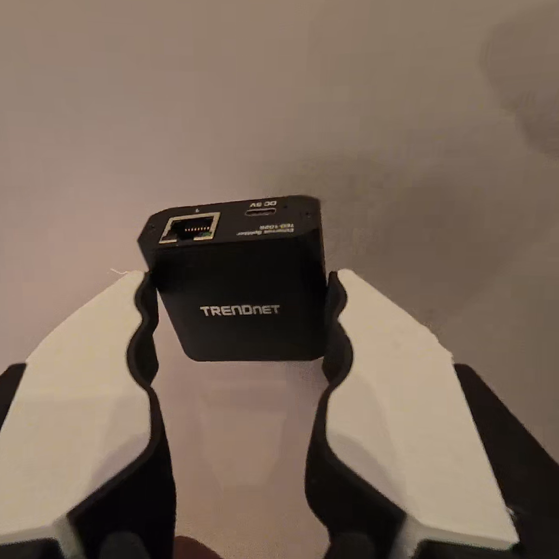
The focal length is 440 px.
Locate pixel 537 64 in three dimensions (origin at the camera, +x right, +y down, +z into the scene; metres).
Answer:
(0.086, -0.072, 0.163)

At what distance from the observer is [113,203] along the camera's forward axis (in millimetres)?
186

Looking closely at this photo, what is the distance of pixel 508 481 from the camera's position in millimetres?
69

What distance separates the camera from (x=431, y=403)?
8.2 cm

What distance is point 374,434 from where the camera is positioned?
7.5 cm

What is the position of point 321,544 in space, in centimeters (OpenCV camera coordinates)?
(2.3, 15.7, 24.9)

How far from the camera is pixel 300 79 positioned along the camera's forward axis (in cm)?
16.7

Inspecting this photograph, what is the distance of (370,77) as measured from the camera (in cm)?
16.7

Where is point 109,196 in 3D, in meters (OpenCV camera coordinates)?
(-0.074, -0.035, 0.185)

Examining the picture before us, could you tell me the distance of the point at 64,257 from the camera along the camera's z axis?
19.6 cm

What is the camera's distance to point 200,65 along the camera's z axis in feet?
0.55

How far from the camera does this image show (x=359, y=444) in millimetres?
73
